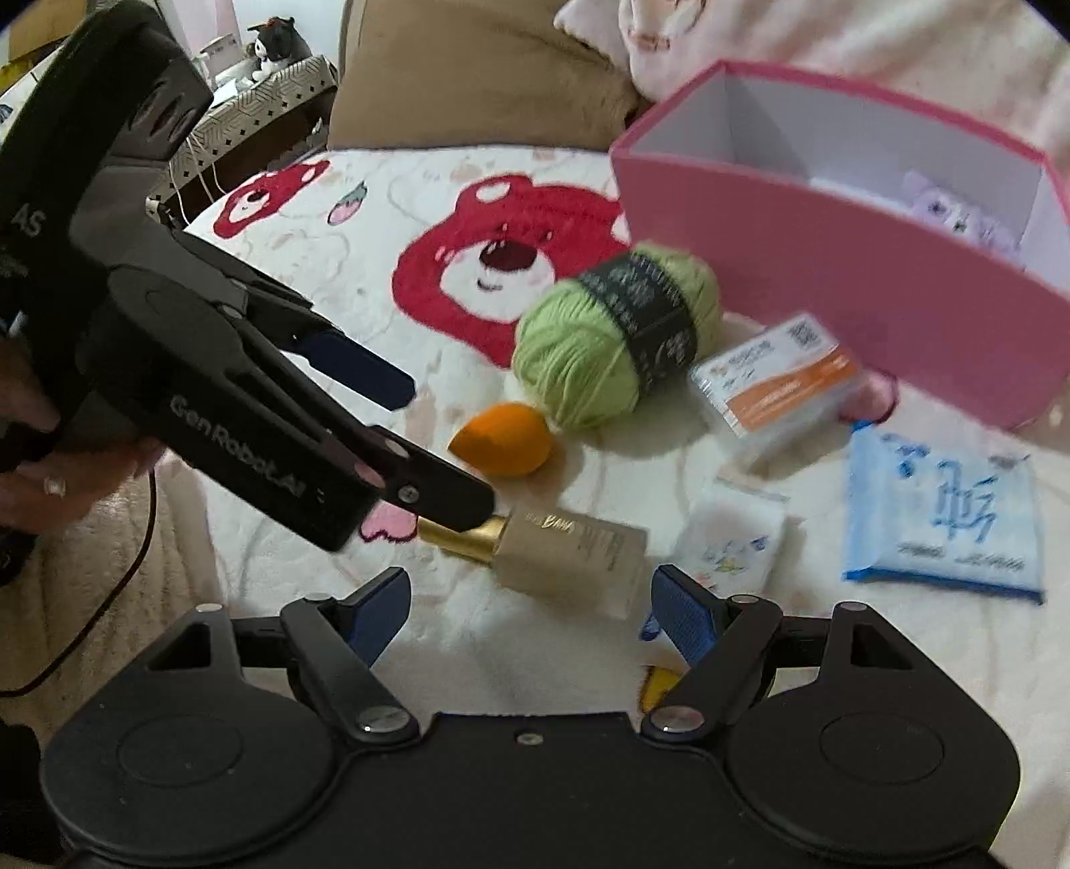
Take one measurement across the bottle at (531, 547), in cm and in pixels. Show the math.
True size ~ 3.8 cm
Edge pixels: (520, 591), (541, 508)
Size in pixels = sqrt((541 - 520)**2 + (591 - 508)**2) = 86 px
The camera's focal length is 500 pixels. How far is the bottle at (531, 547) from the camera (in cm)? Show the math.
Distance from the camera = focal length * true size / size in pixels = 500 * 3.8 / 86 = 22.1 cm
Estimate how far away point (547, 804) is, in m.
0.044
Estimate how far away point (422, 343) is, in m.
0.348
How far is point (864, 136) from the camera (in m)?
0.260
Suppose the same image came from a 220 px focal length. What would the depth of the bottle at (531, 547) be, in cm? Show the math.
Distance from the camera = focal length * true size / size in pixels = 220 * 3.8 / 86 = 9.7 cm
